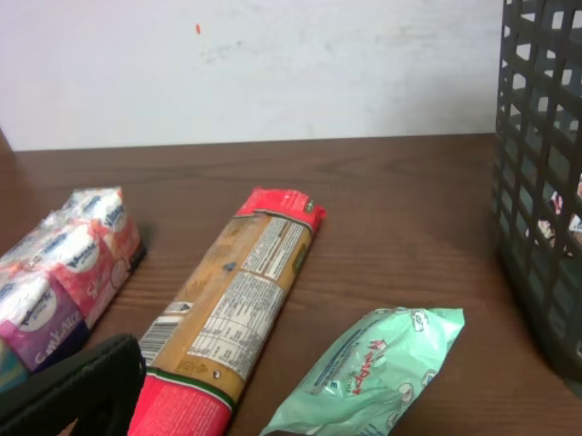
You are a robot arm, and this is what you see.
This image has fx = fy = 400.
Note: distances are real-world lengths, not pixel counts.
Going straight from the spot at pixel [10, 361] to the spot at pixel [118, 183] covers 33.4 cm.
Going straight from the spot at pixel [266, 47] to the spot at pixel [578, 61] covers 44.7 cm.
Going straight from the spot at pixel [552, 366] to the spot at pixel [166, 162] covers 57.9 cm.
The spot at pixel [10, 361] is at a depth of 26.1 cm.
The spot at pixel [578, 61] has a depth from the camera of 16.8 cm.
